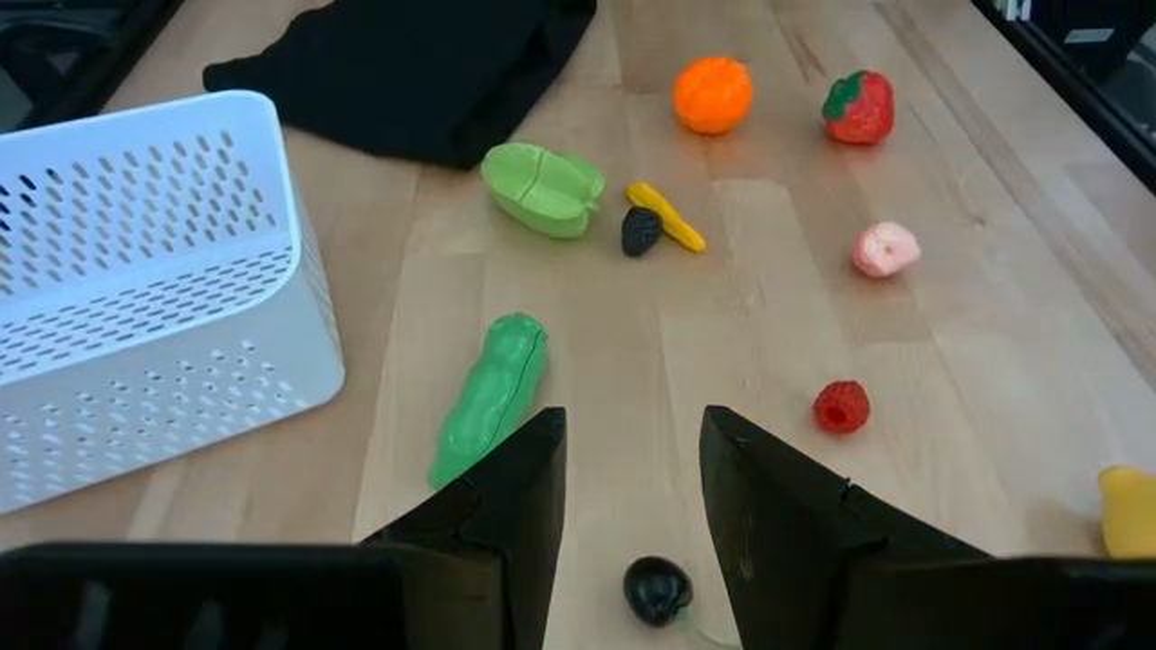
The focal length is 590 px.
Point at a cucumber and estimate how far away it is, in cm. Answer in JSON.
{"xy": [488, 414], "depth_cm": 24.3}
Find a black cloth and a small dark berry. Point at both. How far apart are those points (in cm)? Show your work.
Black cloth: at (410, 78), depth: about 41.1 cm
Small dark berry: at (643, 222), depth: about 32.7 cm
Gap across the image: about 19.5 cm
Depth gap = 41.1 - 32.7 = 8.4 cm
Straight-line distance = sqrt(gap across the image^2 + depth gap^2) = sqrt(19.5^2 + 8.4^2) = 21.2 cm
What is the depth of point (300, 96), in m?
0.41
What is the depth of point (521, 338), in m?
0.27
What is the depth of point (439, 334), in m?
0.30
